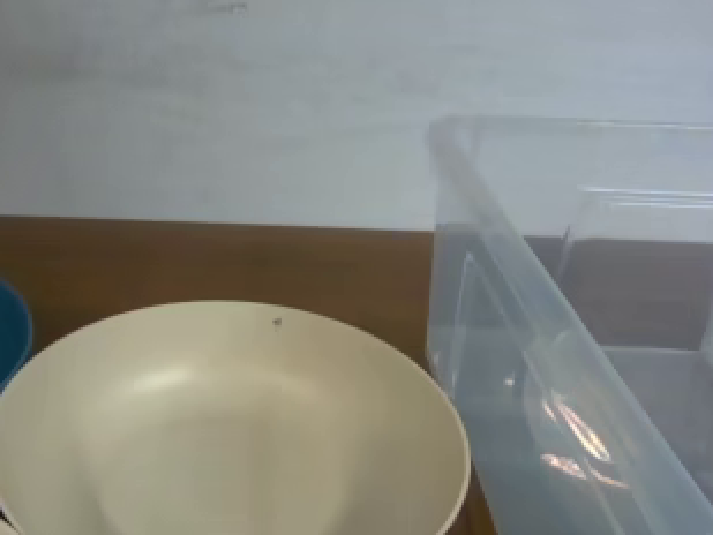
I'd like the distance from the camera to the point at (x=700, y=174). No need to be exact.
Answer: ~40 centimeters.
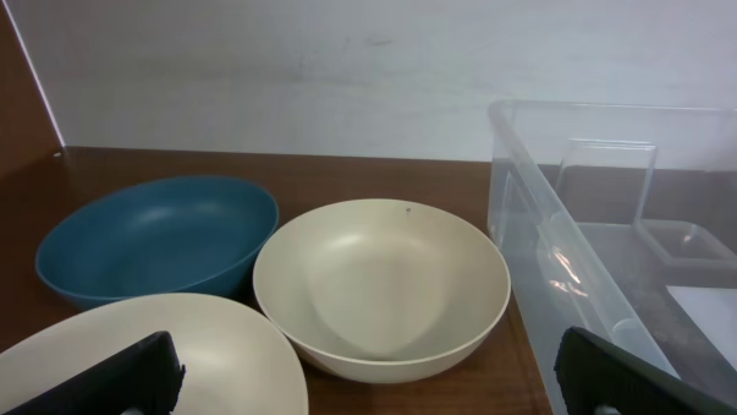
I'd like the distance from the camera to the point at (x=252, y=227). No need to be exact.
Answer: ~42 centimeters.
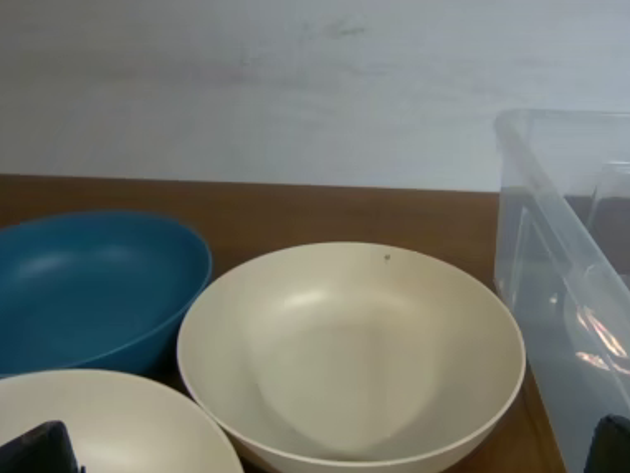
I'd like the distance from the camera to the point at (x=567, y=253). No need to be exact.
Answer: ~20 centimeters.
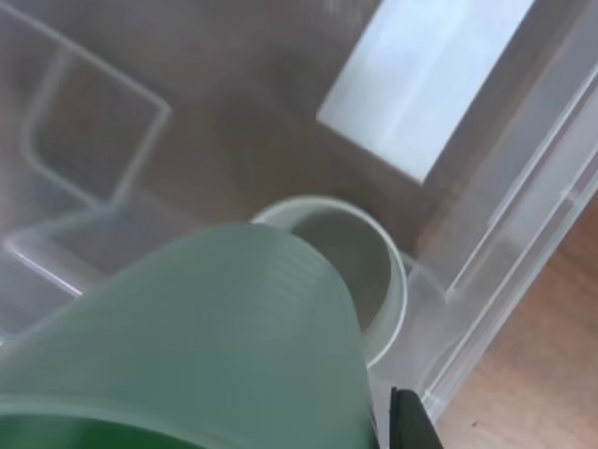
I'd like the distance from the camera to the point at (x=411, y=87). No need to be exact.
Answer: ~29 centimeters.
